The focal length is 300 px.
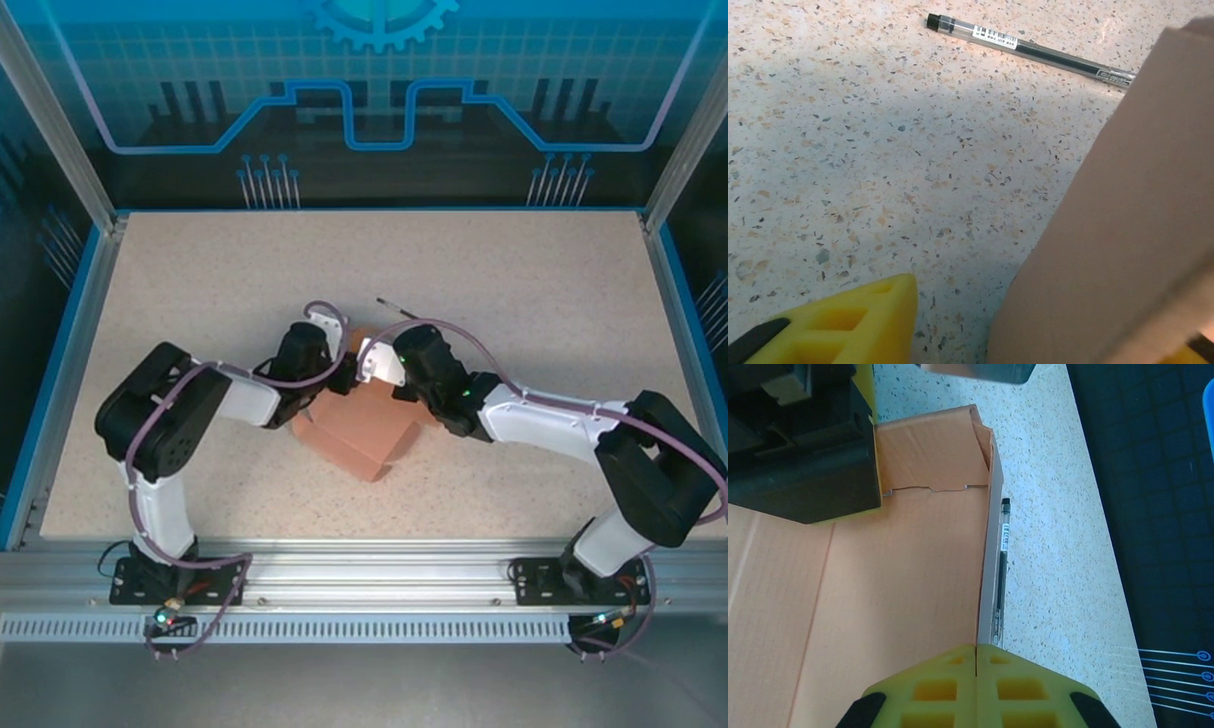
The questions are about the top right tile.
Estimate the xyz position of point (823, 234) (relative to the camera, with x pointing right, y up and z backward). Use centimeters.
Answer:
(-5.3, -1.9, -10.6)

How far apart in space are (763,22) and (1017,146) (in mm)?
137

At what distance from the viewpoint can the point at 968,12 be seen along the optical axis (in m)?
0.184

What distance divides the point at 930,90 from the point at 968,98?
2.0cm

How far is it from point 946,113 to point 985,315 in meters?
0.092

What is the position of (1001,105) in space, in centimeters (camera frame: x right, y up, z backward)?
(1.6, 4.0, -15.6)

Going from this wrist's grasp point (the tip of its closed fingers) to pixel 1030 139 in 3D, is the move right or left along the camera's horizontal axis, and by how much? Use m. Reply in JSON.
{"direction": "right", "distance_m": 0.029}

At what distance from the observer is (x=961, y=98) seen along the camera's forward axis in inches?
5.96

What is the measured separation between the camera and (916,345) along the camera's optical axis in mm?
98

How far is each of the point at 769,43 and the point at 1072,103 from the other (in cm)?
15.8

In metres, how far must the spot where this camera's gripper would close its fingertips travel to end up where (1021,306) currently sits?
0.018

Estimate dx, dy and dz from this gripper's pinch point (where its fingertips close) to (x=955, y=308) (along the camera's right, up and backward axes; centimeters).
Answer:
(-0.7, -1.2, -1.3)

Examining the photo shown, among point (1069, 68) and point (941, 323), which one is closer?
point (941, 323)

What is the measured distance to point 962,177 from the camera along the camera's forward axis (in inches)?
5.17

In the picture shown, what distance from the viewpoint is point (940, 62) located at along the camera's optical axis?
6.26 inches

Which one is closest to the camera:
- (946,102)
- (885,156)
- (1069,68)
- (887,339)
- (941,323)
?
(887,339)

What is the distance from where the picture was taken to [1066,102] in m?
0.170

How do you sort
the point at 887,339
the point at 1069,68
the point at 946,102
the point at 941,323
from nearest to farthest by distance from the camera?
the point at 887,339 < the point at 941,323 < the point at 946,102 < the point at 1069,68

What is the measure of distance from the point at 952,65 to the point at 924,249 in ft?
0.330

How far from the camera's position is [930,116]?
0.141 metres

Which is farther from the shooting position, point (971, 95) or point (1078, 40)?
point (1078, 40)

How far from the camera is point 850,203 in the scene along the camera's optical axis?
114 mm

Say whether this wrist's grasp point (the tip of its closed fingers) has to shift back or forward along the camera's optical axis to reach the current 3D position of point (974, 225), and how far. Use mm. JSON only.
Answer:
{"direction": "forward", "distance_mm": 29}

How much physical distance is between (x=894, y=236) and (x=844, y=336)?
2.19 inches

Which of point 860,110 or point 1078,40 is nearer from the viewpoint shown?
point 860,110

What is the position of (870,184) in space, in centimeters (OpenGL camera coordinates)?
(-4.1, -0.1, -11.9)

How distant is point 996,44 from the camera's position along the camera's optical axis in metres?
0.170
